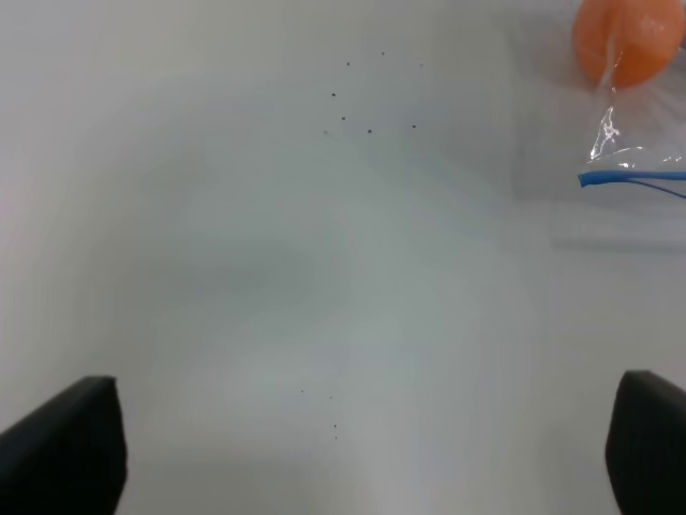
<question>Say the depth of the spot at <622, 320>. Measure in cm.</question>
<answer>38 centimeters.</answer>
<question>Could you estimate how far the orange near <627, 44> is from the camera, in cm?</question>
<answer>49 centimeters.</answer>
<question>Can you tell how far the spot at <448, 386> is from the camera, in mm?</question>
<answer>361 millimeters.</answer>
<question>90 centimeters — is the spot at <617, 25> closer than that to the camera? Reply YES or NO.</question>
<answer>YES.</answer>
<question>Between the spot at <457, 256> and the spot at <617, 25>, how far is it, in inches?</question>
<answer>9 inches.</answer>
